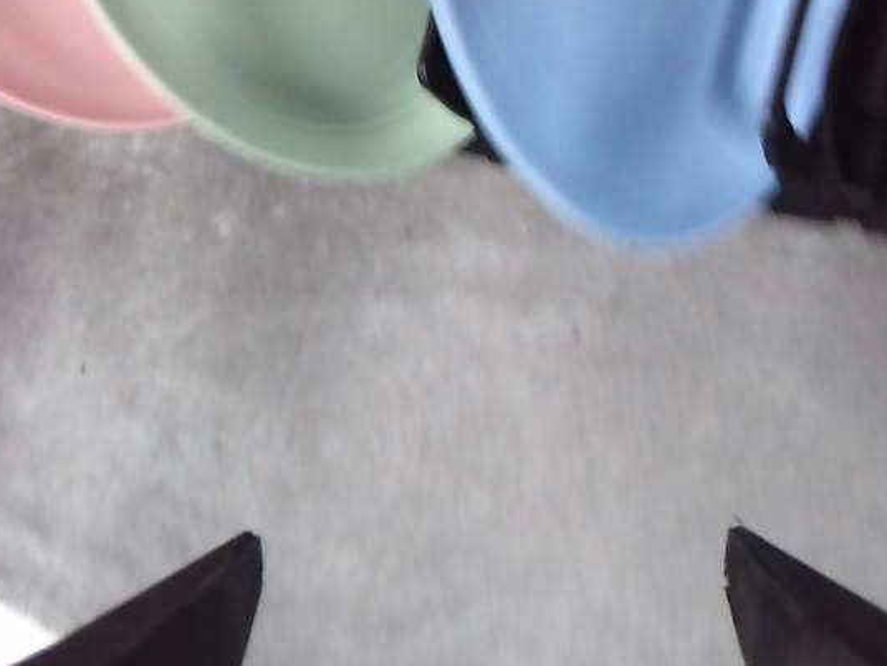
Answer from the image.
### The blue plate near column 613, row 95: offset from the fingertips, in the hand frame, in centimetres? A rough figure will do. Format: JSON Use signs: + is right and up and forward.
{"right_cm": 4, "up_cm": 7, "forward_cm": 16}

